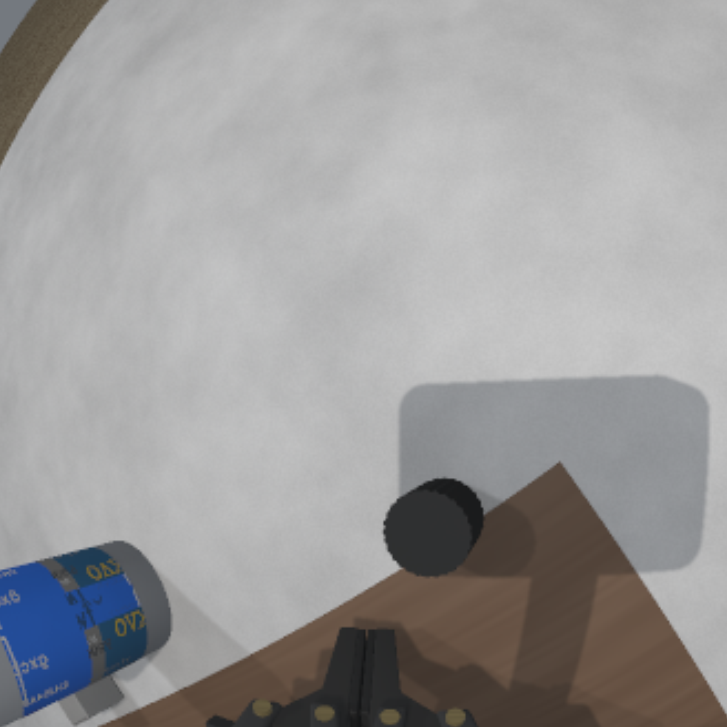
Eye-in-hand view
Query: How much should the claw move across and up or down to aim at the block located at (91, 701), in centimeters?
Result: left 14.7 centimetres and down 8.4 centimetres
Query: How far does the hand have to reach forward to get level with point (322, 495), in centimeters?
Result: 2.6 centimetres
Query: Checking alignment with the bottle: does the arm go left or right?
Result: left
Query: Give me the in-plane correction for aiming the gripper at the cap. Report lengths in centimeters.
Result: right 1.8 centimetres and up 4.5 centimetres
